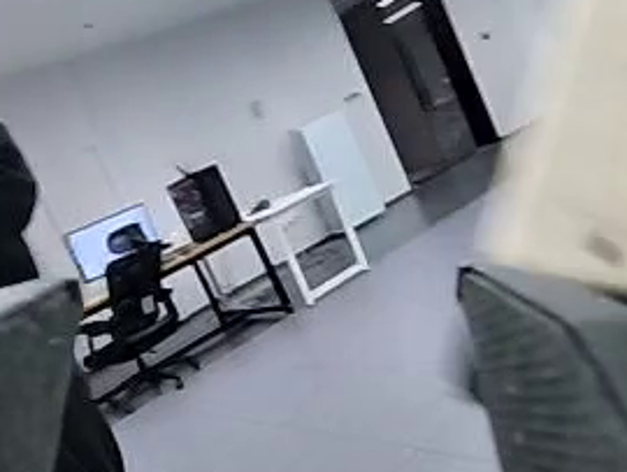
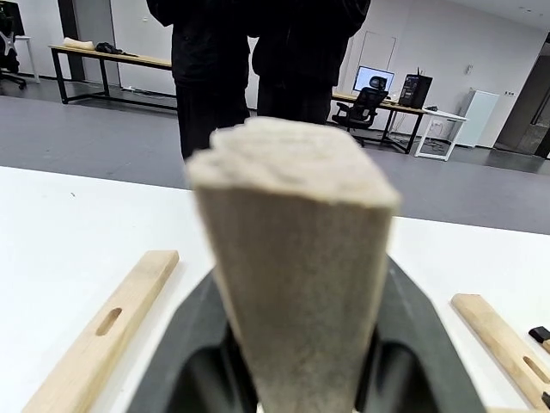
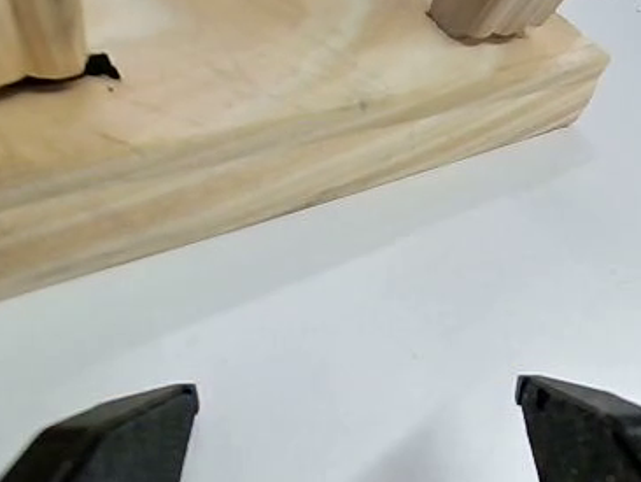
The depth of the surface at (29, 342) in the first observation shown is 0.080 meters.
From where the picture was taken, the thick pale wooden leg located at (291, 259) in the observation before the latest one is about 0.051 meters away.
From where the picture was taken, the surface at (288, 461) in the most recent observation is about 0.106 meters away.
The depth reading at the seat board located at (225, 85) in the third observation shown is 0.136 meters.
